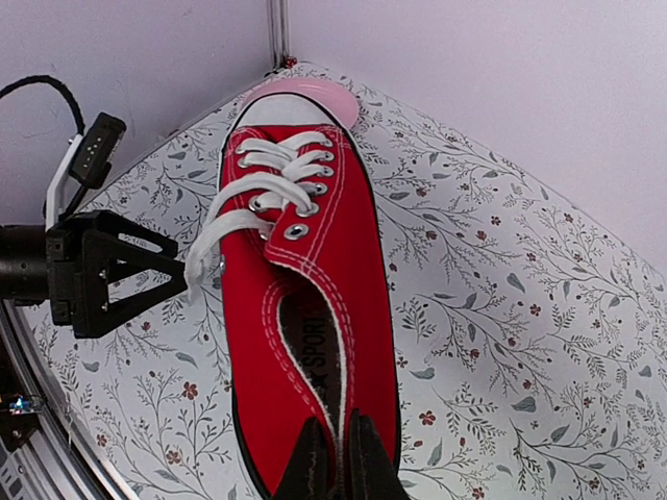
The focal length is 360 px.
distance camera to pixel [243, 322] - 0.108 m
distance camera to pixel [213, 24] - 0.538 m
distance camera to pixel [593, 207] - 0.480 m
